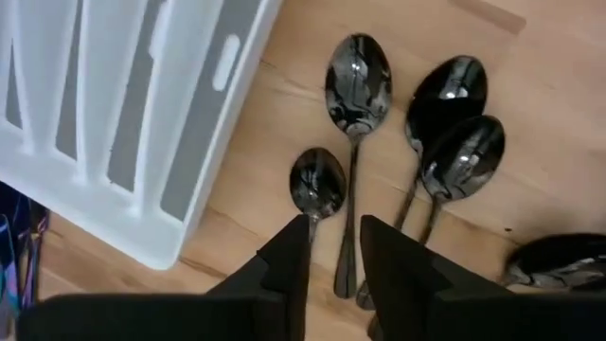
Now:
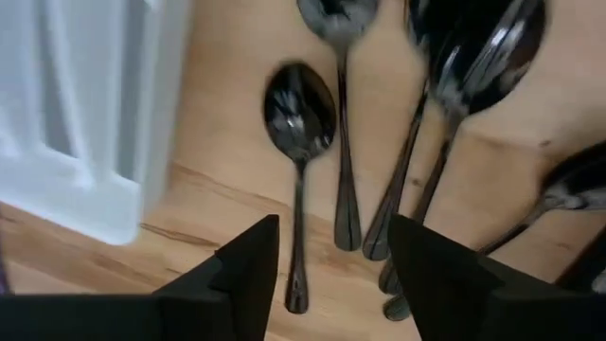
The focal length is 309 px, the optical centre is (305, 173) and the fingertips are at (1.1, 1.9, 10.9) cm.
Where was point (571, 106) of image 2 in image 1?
[527, 204]
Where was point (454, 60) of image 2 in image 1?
[438, 161]
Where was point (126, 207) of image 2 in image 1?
[168, 240]
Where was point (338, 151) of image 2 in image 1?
[345, 216]
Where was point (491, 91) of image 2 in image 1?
[465, 186]
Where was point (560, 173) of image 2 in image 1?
[519, 254]
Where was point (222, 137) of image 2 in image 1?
[252, 191]
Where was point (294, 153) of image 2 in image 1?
[309, 213]
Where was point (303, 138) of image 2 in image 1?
[317, 202]
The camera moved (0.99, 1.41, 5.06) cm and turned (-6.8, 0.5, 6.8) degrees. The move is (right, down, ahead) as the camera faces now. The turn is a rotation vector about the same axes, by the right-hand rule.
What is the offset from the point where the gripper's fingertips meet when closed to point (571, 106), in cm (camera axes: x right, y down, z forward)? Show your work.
Same point in image 1: (527, 204)
Lens distortion: small
With the camera's turn undone = (527, 204) rotated by (6.8, -0.5, -6.8) degrees = (523, 141)
Parallax in x = 523 - 571 = -48 px
Pixels from centre = 523 - 305 = 218 px
Depth = (focal length * move right - pixels from centre * move ahead) / parallax = (309 * 0.99 - 218 * 5.06) / (-48) = (305.91 - 1103.08) / (-48) = -797.17 / (-48) = 16.6 cm
Right of the camera ≈ 14.5 cm
Down from the camera ≈ -3.6 cm
From the fingertips = (right, down, depth) - fingertips = (14.5, -3.6, 16.6) - (1.1, 1.9, 10.9) = (13.4, -5.5, 5.7) cm
Between the fingers? no
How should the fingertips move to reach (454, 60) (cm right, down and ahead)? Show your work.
Same point in image 1: (438, 161)
Lens distortion: small
With the camera's turn undone = (438, 161) rotated by (6.8, -0.5, -6.8) degrees = (432, 108)
Parallax in y = 108 - 60 = 48 px
Pixels from centre = 108 - 173 = -65 px
Depth = (focal length * move down - pixels from centre * move ahead) / parallax = (309 * 1.41 - (-65) * 5.06) / 48 = (435.69 - (-328.9)) / 48 = 764.59 / 48 = 15.9 cm
Right of the camera = (x - centre x) * depth / focal length = (454 - 305) * 15.9 / 309 = 7.7 cm
Down from the camera = (y - centre y) * depth / focal length = (60 - 173) * 15.9 / 309 = -5.8 cm
From the fingertips = (right, down, depth) - fingertips = (7.7, -5.8, 15.9) - (1.1, 1.9, 10.9) = (6.6, -7.7, 5.0) cm
Between the fingers? no
